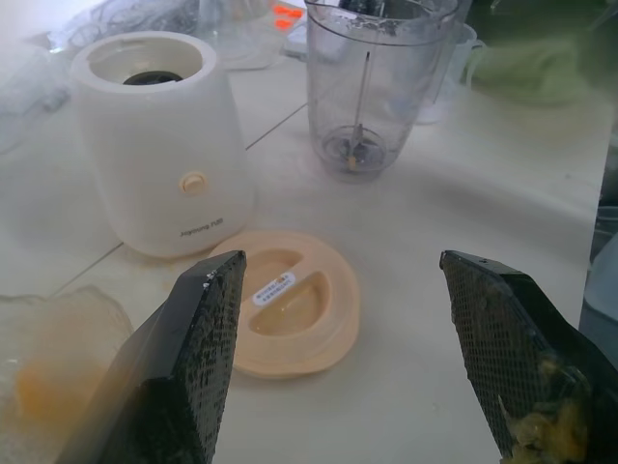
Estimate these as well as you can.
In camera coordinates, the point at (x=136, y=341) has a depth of 6.1cm.
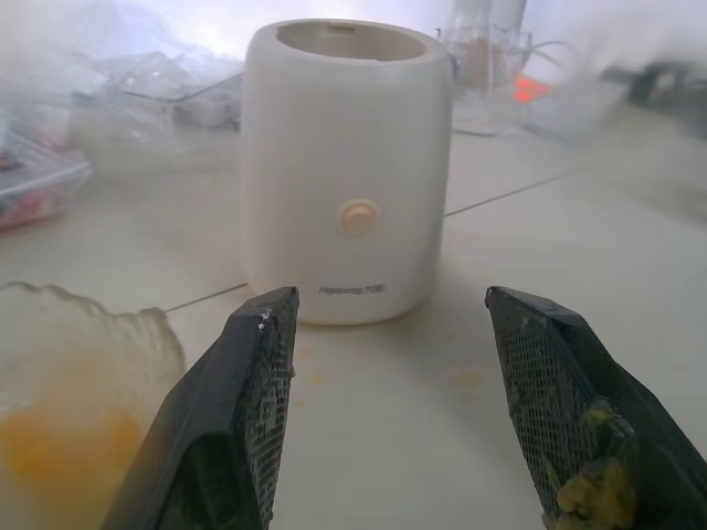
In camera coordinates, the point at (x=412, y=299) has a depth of 27.2cm.
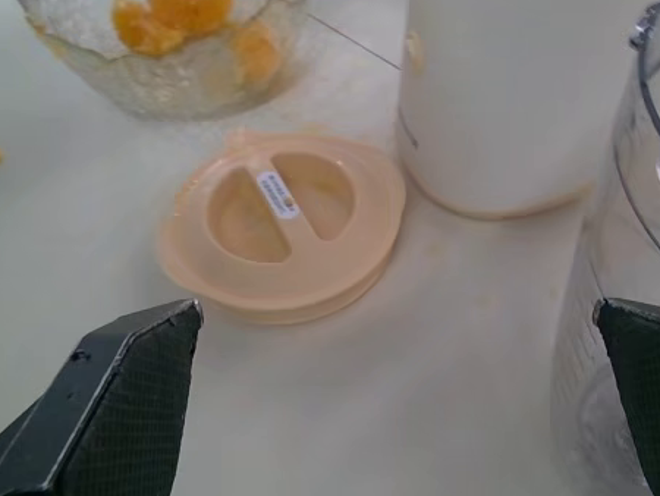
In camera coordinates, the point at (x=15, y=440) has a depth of 6.0cm.
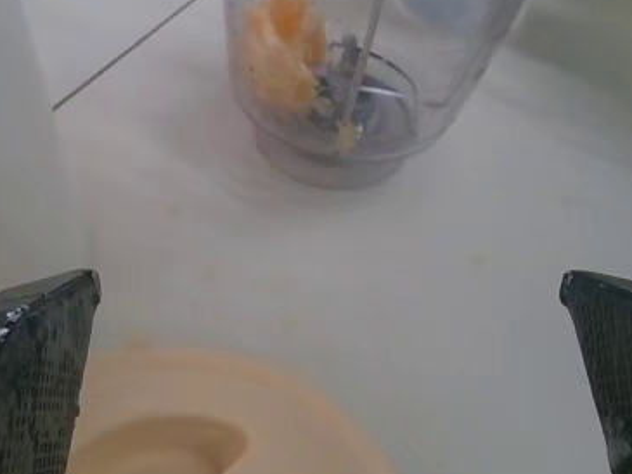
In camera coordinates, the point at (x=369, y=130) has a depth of 27.0cm.
